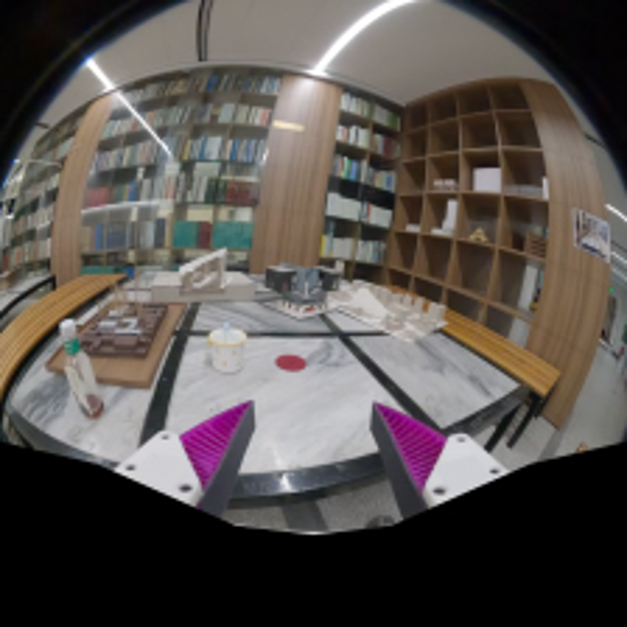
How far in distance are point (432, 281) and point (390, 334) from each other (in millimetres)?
1724

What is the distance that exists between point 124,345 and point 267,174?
234.7 centimetres

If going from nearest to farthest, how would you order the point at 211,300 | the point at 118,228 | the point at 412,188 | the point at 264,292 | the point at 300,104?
1. the point at 211,300
2. the point at 264,292
3. the point at 118,228
4. the point at 300,104
5. the point at 412,188

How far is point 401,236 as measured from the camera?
3035 millimetres

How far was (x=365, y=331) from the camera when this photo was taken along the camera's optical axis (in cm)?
102.1

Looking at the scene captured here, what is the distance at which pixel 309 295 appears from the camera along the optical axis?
1.15m

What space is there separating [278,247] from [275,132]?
1347 mm

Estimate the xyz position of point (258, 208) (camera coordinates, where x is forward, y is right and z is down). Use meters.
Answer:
(2.383, -0.581, -1.102)

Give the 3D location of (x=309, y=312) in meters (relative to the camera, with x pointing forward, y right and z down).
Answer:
(1.123, -0.021, -0.003)

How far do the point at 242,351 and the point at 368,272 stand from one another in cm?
315.9

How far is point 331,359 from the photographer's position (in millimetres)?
754

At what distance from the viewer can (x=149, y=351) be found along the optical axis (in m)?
0.59

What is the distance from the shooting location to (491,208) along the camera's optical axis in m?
1.86

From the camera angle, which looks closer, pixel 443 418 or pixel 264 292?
pixel 443 418

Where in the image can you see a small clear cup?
[228,348]

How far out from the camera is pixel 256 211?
7.839 ft

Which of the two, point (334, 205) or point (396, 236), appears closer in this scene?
point (334, 205)

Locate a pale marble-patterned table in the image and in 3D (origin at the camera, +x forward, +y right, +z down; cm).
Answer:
[281, 415], at (48.4, -6.9, 21.8)

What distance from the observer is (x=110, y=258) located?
2182mm

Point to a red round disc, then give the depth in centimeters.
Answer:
(295, 362), 70.3 centimeters
